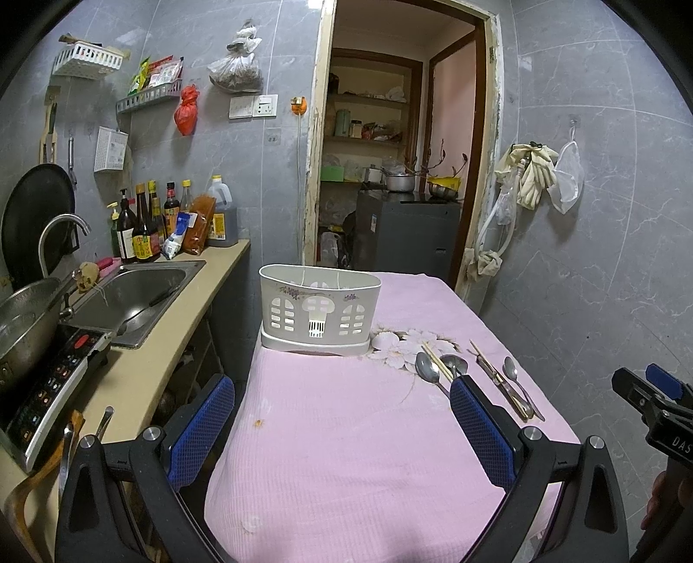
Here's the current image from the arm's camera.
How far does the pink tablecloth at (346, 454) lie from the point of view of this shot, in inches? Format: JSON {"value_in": 10.9}
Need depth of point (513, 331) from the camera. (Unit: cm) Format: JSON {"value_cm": 94.6}
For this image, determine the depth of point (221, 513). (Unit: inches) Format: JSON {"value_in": 7.4}
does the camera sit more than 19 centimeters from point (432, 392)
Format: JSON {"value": true}
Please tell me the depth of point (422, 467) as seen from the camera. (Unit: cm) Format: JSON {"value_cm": 26.0}
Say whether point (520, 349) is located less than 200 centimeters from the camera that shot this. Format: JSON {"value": true}
